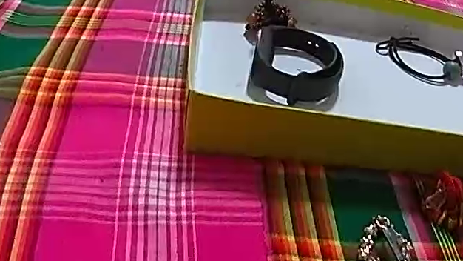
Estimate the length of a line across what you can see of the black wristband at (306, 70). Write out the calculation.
Actual size ≈ 5.0 cm
Edge pixels: (253, 54), (339, 80)
Size in the image = √((339 − 253)² + (80 − 54)²) = 90 px
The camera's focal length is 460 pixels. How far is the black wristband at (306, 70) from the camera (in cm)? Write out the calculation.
Depth = focal length × actual size / size in the image = 460 × 5.0 / 90 = 25.6 cm
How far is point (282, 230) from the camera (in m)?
0.193
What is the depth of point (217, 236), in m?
0.183
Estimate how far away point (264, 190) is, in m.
0.205
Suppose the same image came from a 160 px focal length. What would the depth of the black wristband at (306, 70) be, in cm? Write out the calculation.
Depth = focal length × actual size / size in the image = 160 × 5.0 / 90 = 8.9 cm
